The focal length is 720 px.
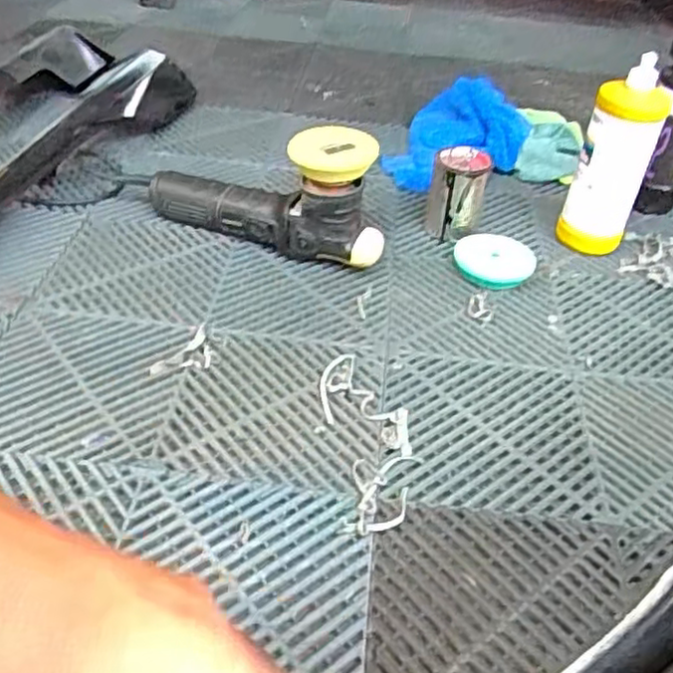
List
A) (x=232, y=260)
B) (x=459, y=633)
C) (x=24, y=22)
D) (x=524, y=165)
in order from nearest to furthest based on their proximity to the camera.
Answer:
(x=459, y=633)
(x=232, y=260)
(x=524, y=165)
(x=24, y=22)

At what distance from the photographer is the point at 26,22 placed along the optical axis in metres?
1.722

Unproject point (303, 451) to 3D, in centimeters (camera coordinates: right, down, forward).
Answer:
(-3.0, 10.5, 65.4)

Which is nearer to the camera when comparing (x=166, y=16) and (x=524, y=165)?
(x=524, y=165)

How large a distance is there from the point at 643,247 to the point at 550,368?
0.308 metres

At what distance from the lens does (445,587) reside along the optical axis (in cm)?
56.2

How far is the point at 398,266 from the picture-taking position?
0.901 meters

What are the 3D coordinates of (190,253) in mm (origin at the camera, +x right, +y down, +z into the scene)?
(-181, -103, 892)

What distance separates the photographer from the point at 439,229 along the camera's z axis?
3.166 ft

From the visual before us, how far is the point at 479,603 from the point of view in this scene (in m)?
0.552

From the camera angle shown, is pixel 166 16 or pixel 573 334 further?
pixel 166 16

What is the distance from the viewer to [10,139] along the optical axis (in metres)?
1.083

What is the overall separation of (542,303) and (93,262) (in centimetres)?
54.4

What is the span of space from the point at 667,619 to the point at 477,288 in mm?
581

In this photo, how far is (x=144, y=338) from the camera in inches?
29.61

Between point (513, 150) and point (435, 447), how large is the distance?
59.3 centimetres

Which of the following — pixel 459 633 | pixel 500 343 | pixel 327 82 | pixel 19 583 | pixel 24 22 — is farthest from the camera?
pixel 24 22

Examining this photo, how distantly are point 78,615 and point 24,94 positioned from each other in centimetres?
114.3

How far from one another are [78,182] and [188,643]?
34.63 inches

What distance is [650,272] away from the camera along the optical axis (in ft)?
3.013

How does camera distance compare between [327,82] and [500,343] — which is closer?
[500,343]

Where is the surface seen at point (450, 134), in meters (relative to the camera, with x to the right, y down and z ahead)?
(0.178, -0.315, 1.122)

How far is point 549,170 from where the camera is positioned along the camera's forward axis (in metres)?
1.094
